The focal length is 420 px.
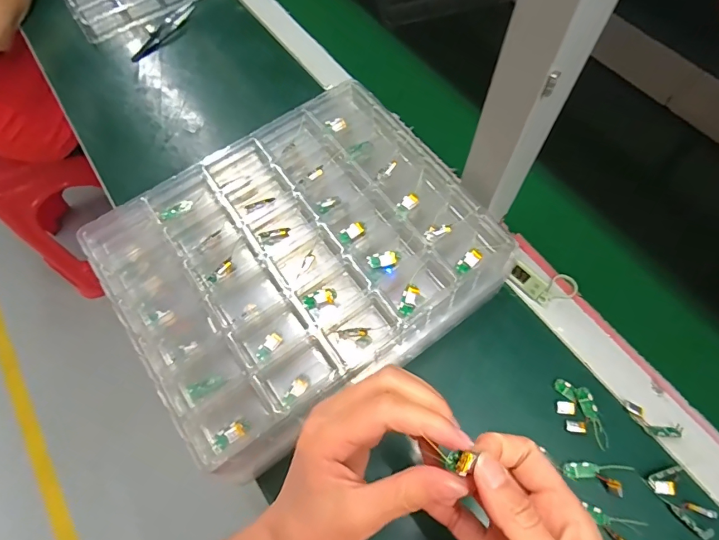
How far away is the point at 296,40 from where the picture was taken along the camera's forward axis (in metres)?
0.60

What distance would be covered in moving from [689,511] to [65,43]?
90.8 cm

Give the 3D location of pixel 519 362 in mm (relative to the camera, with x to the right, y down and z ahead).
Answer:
(150, 87, 397)

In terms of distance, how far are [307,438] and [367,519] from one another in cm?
4.8

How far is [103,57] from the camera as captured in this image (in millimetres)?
602

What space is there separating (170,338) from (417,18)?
0.55 meters

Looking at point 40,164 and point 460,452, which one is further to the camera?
point 40,164

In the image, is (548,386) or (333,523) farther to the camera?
(548,386)

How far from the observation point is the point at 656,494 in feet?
1.13

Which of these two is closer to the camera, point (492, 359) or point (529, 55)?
point (529, 55)

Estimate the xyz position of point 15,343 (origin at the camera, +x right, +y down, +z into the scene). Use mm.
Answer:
(-963, 207, 1187)

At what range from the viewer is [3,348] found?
1.20 metres

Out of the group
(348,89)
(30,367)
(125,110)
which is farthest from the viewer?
(30,367)

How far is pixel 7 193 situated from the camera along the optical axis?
0.88 m

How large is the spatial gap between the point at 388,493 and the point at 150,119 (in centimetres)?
53.5

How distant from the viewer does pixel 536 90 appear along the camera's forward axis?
0.28 m

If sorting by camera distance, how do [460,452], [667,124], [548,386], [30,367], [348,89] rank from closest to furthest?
1. [460,452]
2. [548,386]
3. [348,89]
4. [667,124]
5. [30,367]

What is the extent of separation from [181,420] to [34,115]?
0.76 metres

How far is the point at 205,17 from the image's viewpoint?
622mm

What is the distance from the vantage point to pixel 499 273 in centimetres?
37.8

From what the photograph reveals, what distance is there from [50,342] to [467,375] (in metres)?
1.32

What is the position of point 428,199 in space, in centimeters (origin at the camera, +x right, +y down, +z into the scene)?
(6.5, -6.6, 39.9)

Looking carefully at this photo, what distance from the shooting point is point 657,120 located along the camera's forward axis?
81.3 centimetres
